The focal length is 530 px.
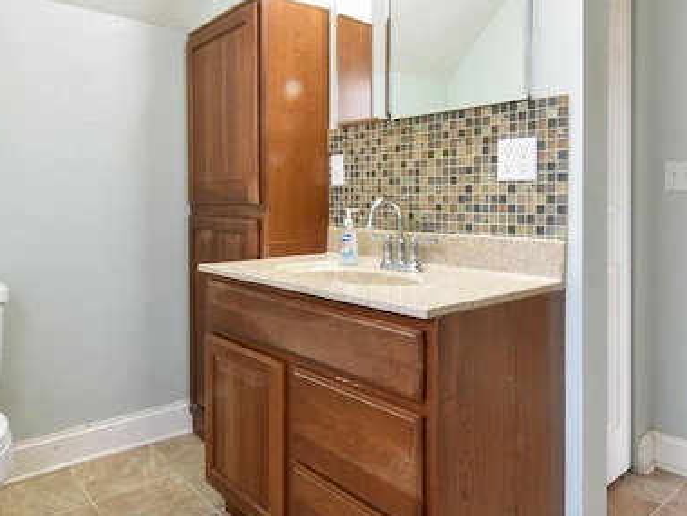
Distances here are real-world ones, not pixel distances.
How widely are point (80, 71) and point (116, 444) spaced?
5.24ft

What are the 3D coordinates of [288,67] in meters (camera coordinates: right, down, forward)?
(-0.22, -0.74, 1.98)

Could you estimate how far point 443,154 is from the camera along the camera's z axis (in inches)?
66.2

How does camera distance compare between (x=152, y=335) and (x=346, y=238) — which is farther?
(x=152, y=335)

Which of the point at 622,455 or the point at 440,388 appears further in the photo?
the point at 622,455

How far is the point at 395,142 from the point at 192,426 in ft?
5.39

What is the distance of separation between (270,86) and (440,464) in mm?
1421

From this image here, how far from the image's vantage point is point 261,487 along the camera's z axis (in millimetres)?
1570

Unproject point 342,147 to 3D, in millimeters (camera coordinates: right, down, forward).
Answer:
(-7, -440, 2057)

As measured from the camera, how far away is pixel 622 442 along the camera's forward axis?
214 centimetres

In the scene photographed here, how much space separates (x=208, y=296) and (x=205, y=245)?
587mm

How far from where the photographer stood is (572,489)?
4.85ft

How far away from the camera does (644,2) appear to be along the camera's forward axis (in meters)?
2.07

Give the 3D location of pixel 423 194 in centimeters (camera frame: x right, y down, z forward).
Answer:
(26, -21, 175)

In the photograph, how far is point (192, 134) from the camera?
2.37m

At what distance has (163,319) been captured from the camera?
2.44 meters

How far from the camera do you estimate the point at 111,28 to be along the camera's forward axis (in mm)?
2119

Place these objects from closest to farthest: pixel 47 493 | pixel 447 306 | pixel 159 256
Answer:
1. pixel 447 306
2. pixel 47 493
3. pixel 159 256

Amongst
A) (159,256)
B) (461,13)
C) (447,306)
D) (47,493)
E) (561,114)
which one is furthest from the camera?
(159,256)

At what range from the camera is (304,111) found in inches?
80.5

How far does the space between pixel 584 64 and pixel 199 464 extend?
2019 mm

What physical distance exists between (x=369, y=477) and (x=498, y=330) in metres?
0.44

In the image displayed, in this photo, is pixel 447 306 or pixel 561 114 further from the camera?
pixel 561 114
